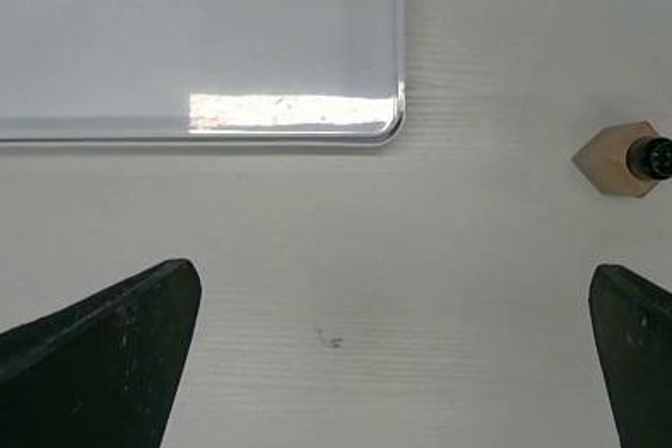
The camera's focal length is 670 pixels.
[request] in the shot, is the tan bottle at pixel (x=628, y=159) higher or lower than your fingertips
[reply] Higher.
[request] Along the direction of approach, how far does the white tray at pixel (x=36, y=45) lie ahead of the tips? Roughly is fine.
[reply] 24 cm.
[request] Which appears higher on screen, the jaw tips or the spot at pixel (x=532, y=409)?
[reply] The jaw tips.
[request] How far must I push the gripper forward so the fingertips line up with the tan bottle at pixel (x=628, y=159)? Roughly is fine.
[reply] 16 cm.
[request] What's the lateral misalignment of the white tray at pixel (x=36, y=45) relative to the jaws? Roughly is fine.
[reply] Left 22 cm.
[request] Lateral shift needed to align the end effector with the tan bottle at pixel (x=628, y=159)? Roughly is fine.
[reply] Right 11 cm.
